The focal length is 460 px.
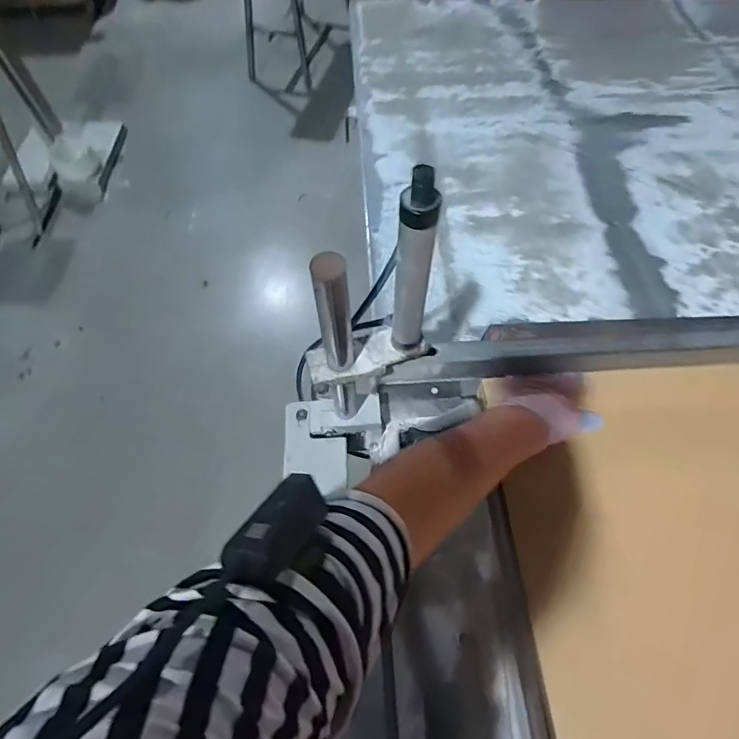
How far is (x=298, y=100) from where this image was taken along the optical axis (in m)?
2.428

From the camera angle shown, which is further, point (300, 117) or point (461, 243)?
point (300, 117)

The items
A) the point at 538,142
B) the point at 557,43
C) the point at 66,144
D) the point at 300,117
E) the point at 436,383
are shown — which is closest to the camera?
the point at 436,383

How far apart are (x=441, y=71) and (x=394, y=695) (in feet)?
4.025

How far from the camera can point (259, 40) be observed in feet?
7.552

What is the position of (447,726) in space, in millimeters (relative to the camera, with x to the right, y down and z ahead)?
(81, 368, 494)

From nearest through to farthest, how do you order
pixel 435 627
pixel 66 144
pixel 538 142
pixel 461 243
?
1. pixel 435 627
2. pixel 461 243
3. pixel 538 142
4. pixel 66 144

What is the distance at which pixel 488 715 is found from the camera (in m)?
0.495

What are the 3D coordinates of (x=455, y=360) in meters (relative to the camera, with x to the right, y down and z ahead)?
(0.098, -0.011, 0.523)

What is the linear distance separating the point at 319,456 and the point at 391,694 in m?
0.271

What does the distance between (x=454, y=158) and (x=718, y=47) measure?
2.755ft

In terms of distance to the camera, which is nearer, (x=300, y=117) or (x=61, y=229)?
(x=61, y=229)

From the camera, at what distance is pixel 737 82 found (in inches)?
40.58

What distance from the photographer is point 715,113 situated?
0.977m

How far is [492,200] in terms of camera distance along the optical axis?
2.830 ft

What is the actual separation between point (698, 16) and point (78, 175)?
2485 mm

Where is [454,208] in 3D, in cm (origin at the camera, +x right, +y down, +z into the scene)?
(16.0, -30.2, 84.3)

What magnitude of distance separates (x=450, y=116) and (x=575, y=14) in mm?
587

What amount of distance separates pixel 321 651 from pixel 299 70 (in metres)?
2.739

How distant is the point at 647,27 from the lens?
46.68 inches

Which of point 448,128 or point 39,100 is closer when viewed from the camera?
point 448,128

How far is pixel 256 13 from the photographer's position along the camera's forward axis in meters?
2.252

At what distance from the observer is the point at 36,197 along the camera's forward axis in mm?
1980
